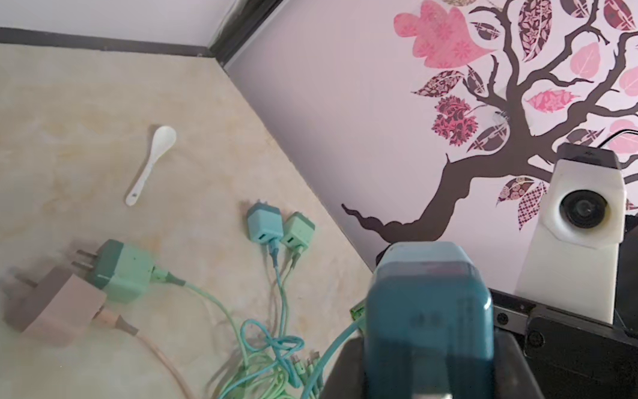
Along the viewing direction, how far away is the white spoon at (151, 163), in m?
Answer: 0.559
I want to know how far point (65, 126) is from the camera. Report lengths in m.
Answer: 0.517
Next, the distance between the white spoon at (151, 163) and point (210, 324). Report lengths in m.
Answer: 0.196
Checking: how far is point (560, 191) from my camera right now, in m?
Answer: 0.165
